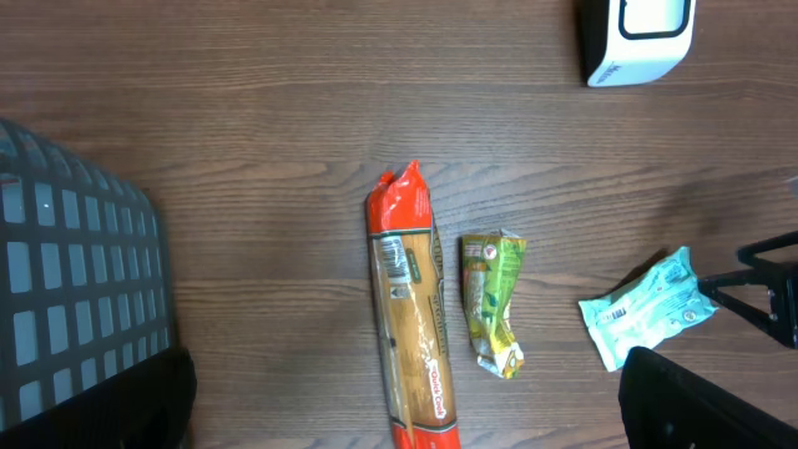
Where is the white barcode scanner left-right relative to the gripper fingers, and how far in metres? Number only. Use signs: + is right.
0.230
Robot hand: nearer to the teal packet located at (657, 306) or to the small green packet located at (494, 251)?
small green packet
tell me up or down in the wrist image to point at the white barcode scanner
up
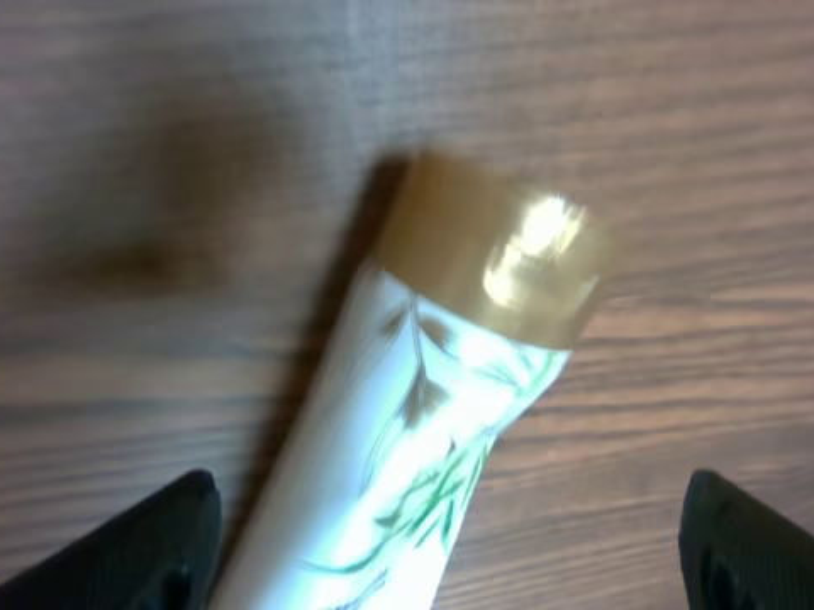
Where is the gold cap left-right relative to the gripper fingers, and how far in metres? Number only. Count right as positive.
0.011
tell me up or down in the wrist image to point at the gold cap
up
